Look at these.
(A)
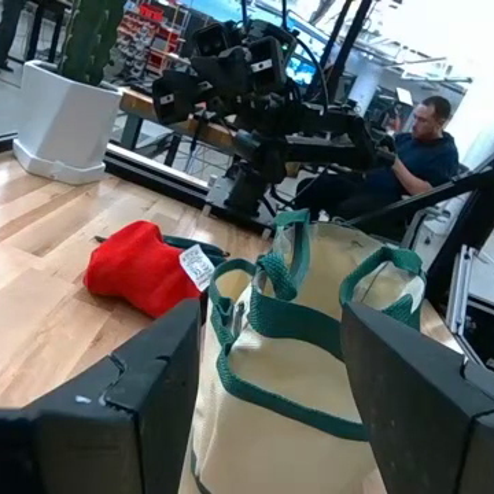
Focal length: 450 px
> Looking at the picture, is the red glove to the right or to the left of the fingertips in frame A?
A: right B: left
B
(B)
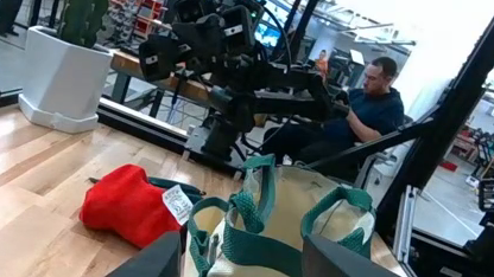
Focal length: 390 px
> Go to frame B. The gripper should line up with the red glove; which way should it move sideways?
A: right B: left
B
